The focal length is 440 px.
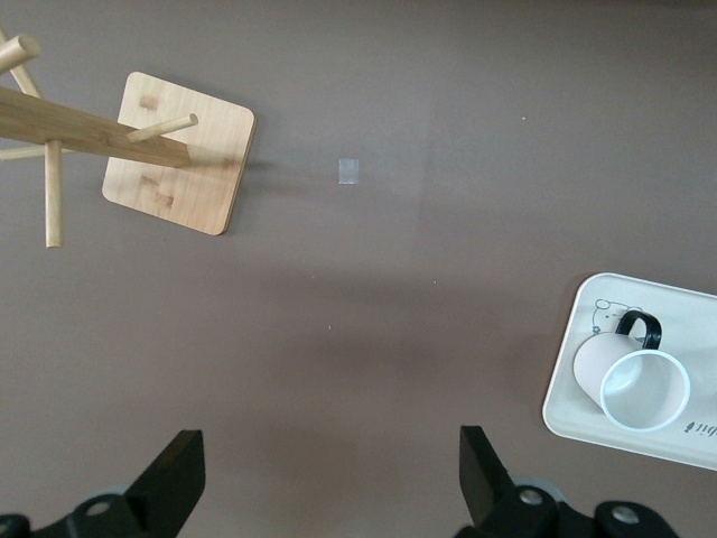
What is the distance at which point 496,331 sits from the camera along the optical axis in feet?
1.81

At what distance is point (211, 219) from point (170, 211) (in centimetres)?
5.3

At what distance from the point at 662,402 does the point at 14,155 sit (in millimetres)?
717

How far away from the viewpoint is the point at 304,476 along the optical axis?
0.60 m

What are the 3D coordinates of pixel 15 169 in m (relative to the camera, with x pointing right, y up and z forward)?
(-0.446, 0.134, 0.553)

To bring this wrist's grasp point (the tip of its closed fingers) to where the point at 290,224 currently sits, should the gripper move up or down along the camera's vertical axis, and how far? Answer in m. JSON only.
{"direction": "up", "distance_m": 0.124}

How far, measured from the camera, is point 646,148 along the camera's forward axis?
0.51m

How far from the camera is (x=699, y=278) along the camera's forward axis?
529 mm

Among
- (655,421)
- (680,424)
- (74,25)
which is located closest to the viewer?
(655,421)

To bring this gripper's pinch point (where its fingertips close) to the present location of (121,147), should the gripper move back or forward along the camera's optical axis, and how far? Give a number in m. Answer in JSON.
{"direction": "forward", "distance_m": 0.228}

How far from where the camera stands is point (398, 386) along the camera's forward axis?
0.57 m

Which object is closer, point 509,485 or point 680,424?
point 509,485

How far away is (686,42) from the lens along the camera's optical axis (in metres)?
0.49

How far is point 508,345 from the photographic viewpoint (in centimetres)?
55.4

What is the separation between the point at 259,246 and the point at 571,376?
43.3 centimetres

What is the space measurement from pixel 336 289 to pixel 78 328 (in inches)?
13.98

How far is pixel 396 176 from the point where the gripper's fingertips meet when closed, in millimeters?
411

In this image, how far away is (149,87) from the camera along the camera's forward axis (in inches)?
20.50

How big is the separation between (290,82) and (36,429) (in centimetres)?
59.2

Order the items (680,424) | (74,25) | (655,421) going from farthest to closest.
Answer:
(680,424), (74,25), (655,421)

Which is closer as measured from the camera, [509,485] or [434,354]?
[509,485]

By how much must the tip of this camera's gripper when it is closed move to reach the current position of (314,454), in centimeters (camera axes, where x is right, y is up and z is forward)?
(-5.5, -18.4, 42.6)

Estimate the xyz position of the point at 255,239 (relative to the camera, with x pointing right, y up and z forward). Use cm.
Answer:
(-13.5, 4.4, 55.1)

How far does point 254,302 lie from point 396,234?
201 millimetres

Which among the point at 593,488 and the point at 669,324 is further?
the point at 593,488

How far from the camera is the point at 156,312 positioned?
572 mm

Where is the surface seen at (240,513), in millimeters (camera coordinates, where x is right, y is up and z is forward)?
(-173, -340, 610)
